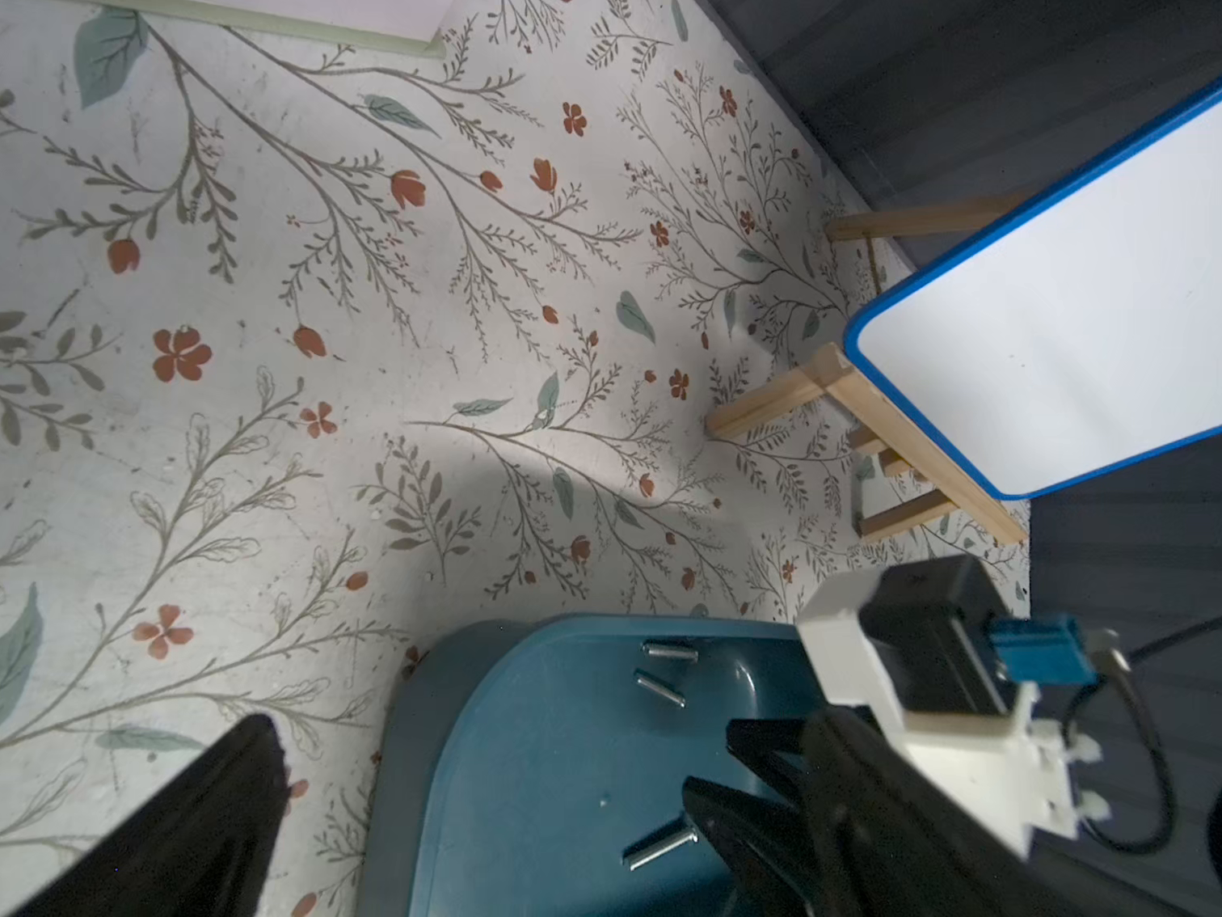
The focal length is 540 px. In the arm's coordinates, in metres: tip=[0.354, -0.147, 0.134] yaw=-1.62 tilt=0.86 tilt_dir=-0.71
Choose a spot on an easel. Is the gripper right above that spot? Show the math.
Easel: at (887, 437)
Going straight down, the gripper lands at: (340, 636)
Gap right in the picture ≈ 0.241 m
Gap up in the picture ≈ 0.076 m
Picture right, in the arm's axes = (cos(yaw), sin(yaw)) = (cos(-1.62), sin(-1.62)) = (-0.049, -0.999)
Picture up, in the arm's axes = (-sin(yaw), cos(yaw)) = (0.999, -0.049)
Move = gap right × picture right + gap up × picture up = 0.241 × (-0.049, -0.999) + 0.076 × (0.999, -0.049) = (0.064, -0.244) m
Target = tip + move = (0.354, -0.147) + (0.064, -0.244) = (0.418, -0.391) m
Distance to move = √(0.064² + (-0.244)²) = 0.252 m
Lined up (within 0.02 m)? 0.252 ≥ 0.02, so no
